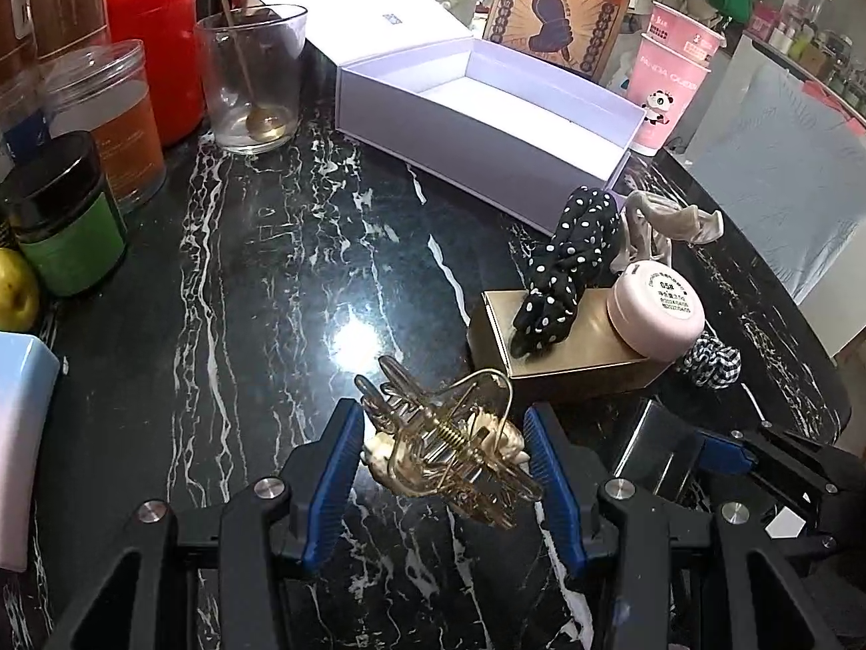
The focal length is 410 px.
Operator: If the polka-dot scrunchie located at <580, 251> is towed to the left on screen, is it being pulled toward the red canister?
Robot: yes
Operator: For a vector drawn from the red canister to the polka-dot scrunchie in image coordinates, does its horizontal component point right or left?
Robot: right
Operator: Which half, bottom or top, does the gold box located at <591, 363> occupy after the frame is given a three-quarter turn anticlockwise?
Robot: bottom
